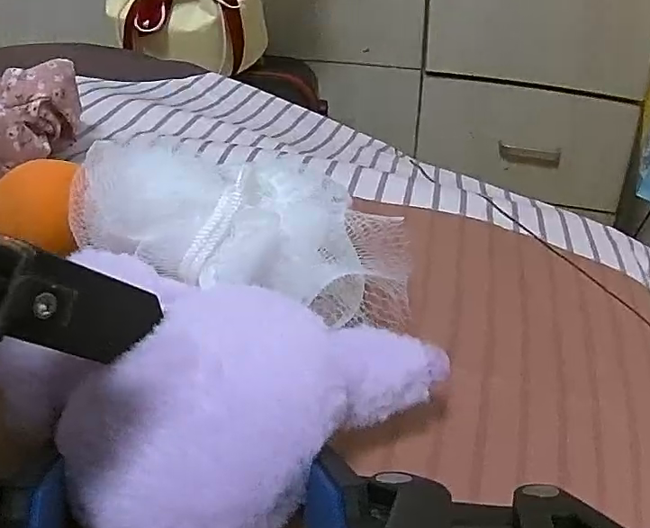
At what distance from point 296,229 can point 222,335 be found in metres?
0.062

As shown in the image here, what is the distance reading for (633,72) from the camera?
2.943 ft

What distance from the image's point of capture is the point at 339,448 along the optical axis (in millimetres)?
177

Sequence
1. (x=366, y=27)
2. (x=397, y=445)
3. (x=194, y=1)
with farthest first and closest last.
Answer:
(x=366, y=27) → (x=194, y=1) → (x=397, y=445)

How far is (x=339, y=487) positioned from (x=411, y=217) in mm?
183

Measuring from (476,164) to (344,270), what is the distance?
0.866 metres

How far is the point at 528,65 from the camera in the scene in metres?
0.913

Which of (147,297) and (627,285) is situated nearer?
(147,297)

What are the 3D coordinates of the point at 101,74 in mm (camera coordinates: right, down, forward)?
(-155, -138, 447)

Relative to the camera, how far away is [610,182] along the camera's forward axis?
998 mm

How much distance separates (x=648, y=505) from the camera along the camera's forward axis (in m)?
0.169

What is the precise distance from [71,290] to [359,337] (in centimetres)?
6.5

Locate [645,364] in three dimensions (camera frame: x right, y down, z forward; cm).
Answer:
(11.8, 3.4, 22.1)

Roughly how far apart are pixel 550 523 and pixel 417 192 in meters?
0.227

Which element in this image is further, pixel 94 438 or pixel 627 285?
pixel 627 285

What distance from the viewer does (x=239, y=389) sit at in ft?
0.427

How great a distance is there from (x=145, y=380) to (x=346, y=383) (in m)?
0.042

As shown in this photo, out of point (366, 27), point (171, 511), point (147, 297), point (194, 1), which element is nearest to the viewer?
point (171, 511)

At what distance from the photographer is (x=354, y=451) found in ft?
0.578

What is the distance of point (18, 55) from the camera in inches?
18.54

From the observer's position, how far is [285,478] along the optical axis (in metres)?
0.126

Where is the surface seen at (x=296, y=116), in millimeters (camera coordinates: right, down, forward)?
(-17, -99, 446)

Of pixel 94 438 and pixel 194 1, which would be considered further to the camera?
pixel 194 1
